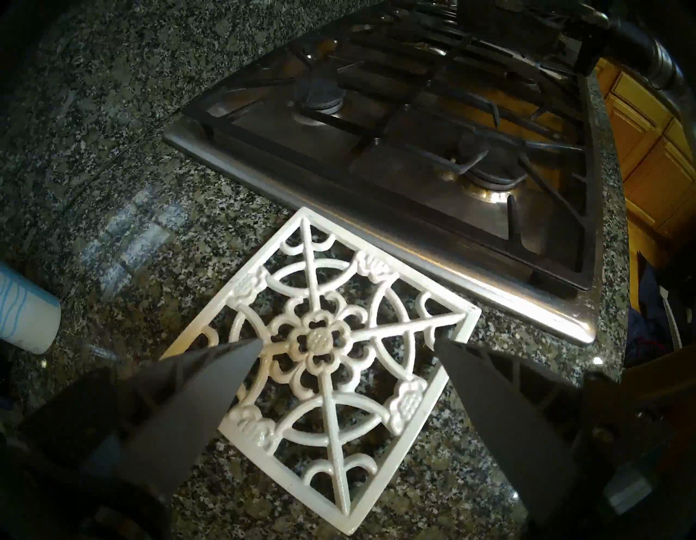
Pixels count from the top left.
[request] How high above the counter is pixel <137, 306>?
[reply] about 0.0 inches
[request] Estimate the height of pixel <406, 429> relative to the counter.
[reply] about 0.7 inches
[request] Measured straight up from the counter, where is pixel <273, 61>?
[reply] about 1.1 inches
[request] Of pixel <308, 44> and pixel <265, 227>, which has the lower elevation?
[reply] pixel <265, 227>
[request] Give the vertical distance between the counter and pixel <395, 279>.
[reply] about 0.7 inches
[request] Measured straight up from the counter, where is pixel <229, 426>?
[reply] about 0.7 inches
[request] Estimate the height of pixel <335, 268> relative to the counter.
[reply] about 0.7 inches
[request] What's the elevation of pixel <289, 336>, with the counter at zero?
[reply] about 0.7 inches
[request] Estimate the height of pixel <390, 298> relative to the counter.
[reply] about 0.7 inches
